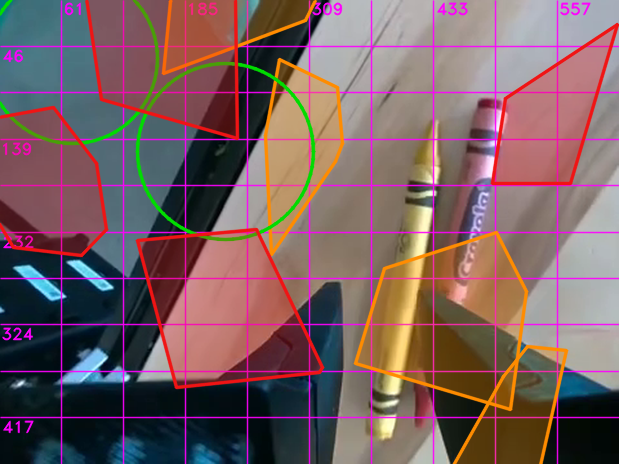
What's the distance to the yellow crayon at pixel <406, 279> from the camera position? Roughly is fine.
Roughly 5 in.
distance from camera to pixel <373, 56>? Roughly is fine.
The depth is 5 in.
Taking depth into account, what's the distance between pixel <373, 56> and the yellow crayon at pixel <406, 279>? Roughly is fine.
I get 3 in.
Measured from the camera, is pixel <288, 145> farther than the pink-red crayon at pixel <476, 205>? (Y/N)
Y
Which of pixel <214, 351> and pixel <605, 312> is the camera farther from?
Pixel <214, 351>, by depth.
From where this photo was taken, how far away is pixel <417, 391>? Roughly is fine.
5 in from the camera.
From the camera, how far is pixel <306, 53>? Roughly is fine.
Looks like 5 in.
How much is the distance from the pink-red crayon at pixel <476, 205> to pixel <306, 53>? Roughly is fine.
~3 in
